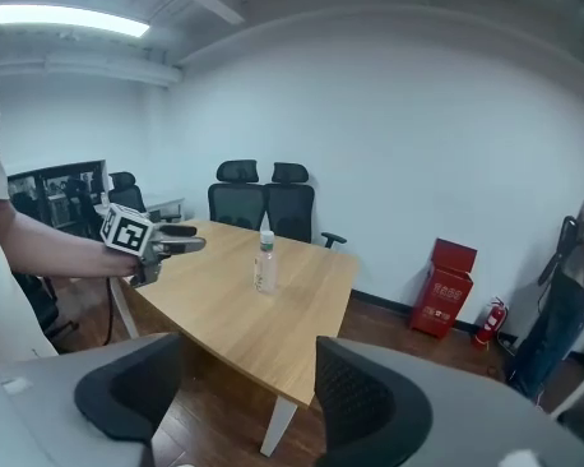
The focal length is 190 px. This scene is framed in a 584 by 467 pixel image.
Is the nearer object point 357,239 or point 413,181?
point 413,181

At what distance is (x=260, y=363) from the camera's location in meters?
0.31

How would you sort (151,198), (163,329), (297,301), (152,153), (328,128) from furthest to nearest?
(152,153)
(151,198)
(328,128)
(163,329)
(297,301)

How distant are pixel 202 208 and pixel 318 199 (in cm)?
136.6

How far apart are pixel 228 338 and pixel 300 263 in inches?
17.11

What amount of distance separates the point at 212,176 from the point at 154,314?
1.48 meters

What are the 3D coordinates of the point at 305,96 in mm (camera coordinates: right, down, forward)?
(139, -1060, 1364)

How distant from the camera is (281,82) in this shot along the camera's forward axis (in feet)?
4.57

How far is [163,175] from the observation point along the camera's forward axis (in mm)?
2237

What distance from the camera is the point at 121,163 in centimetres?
184.7

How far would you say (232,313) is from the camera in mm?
430

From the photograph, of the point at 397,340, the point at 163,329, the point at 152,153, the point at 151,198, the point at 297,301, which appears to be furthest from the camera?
the point at 152,153

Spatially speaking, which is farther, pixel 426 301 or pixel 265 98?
pixel 265 98

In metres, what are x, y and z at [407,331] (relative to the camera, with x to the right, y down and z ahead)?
(0.880, 0.690, 1.266)

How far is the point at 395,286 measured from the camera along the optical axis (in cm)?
147.1

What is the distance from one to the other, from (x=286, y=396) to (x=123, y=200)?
1.68m

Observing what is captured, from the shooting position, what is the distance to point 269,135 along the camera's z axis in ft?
5.16

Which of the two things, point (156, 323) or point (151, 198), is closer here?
point (156, 323)

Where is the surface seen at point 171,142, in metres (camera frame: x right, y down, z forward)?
(-1.476, -1.209, 2.046)

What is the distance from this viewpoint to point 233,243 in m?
0.88

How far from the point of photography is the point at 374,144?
50.86 inches

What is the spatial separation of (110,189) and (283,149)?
2218mm

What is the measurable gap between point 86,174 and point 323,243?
9.114ft
